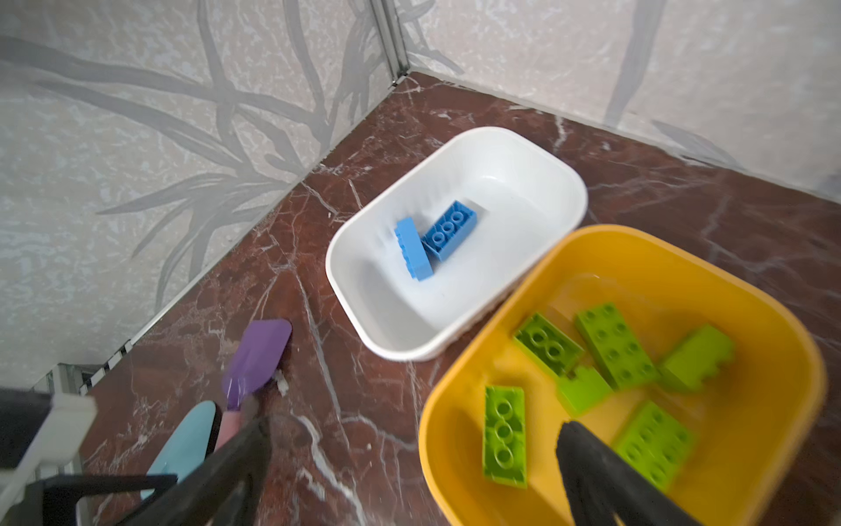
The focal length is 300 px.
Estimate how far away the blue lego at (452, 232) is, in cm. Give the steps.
True size ≈ 3.8 cm
Opposite edges: (438, 220), (462, 241)
Size in the image = √((462 − 438)² + (241 − 220)²) = 32 px
Distance = focal length × true size ÷ size in the image = 300 × 3.8 ÷ 32 = 35.6 cm
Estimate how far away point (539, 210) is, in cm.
33.2
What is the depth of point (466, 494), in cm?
22.6
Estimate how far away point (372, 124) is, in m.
0.497
